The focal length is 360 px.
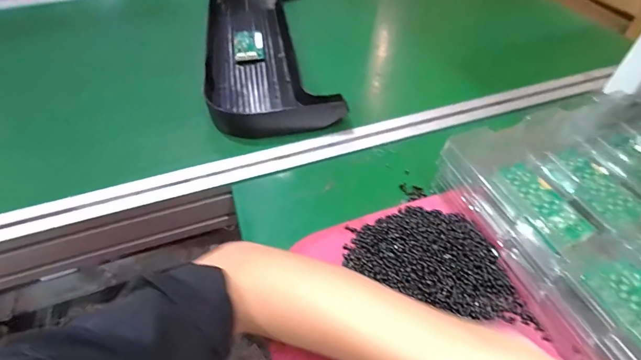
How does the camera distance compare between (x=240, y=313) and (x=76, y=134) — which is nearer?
(x=240, y=313)

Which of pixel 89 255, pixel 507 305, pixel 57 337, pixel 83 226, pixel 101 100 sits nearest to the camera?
pixel 57 337

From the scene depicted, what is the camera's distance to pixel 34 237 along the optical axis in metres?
0.40

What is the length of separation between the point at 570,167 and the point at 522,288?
5.86 inches

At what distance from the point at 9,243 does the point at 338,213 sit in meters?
0.36

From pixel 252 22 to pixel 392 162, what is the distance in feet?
1.48

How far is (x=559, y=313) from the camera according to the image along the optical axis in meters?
0.30

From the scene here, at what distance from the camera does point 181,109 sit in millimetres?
1350

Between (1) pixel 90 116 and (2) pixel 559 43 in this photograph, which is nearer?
(2) pixel 559 43

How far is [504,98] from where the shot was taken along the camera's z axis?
53.7 centimetres

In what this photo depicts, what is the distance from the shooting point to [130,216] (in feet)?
1.39

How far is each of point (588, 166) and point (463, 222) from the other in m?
0.15

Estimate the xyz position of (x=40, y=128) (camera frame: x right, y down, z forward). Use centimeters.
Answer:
(-82.5, -15.2, 106.3)

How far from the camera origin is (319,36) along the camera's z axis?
72.6 cm

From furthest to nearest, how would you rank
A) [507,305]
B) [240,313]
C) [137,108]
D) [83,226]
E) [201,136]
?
[201,136] > [137,108] > [83,226] > [507,305] > [240,313]

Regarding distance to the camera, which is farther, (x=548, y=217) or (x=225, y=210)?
(x=225, y=210)

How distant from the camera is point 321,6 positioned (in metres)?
0.79

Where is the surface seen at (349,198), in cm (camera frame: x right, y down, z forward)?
(3.4, 2.1, 42.0)

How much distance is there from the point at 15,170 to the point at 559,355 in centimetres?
139.9

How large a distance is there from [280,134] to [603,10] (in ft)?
3.56

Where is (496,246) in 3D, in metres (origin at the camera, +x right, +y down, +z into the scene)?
(0.168, 0.063, 0.343)

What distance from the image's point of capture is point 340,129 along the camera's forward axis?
491 mm

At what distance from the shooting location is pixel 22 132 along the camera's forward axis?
101.6 cm
